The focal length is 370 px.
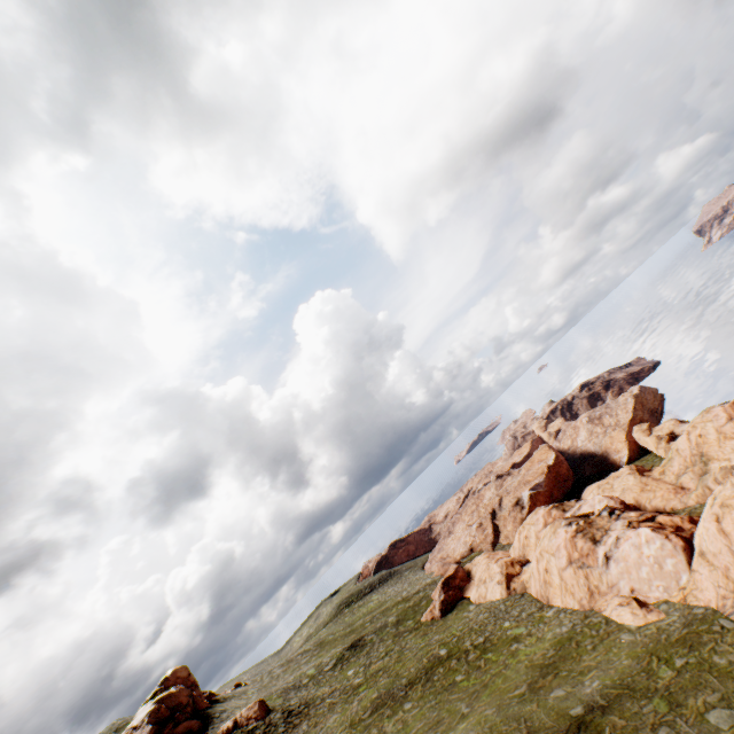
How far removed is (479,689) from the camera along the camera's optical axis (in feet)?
91.9

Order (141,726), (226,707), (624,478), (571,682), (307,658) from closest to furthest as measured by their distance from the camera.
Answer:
(571,682) < (141,726) < (226,707) < (624,478) < (307,658)

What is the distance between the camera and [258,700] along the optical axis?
137 feet

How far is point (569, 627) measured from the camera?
30109 millimetres

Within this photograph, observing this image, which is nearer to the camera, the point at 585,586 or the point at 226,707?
the point at 585,586

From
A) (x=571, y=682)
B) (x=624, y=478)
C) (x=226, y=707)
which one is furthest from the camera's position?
(x=624, y=478)

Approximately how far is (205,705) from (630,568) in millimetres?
52948

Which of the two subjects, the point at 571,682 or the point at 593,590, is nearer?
the point at 571,682

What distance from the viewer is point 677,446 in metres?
49.7

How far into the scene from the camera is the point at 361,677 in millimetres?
42375

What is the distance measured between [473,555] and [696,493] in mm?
39901

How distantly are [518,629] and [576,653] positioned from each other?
964 centimetres

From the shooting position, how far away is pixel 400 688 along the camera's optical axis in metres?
34.9

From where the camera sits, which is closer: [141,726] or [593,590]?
[593,590]

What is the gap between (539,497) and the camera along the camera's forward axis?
6681 cm

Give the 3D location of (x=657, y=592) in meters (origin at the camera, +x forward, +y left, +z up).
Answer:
(28.05, -22.22, -17.22)

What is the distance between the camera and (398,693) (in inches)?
1352

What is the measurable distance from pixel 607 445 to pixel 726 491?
5830 centimetres

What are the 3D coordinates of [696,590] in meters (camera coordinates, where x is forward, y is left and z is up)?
(25.45, -22.87, -15.47)

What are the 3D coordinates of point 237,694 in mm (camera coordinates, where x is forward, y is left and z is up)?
(53312, 18743, -47565)

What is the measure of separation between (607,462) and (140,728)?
282 feet

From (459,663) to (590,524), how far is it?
58.6 ft

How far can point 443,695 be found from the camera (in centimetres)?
3025
